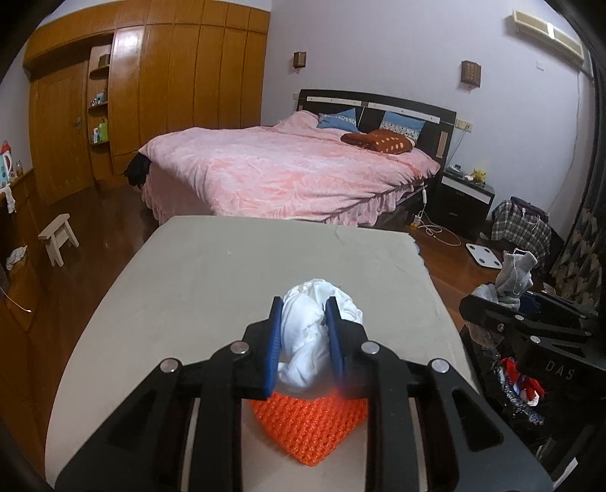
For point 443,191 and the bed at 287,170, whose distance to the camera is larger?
That would be point 443,191.
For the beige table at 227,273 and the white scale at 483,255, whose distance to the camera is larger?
That would be the white scale.
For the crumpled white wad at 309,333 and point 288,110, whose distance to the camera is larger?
That would be point 288,110.
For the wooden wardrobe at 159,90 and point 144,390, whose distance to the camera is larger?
That would be the wooden wardrobe at 159,90.
